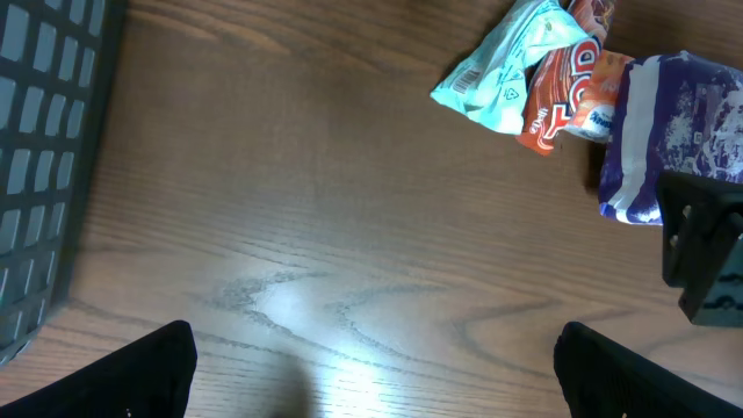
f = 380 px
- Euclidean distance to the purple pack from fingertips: 12.1 inches
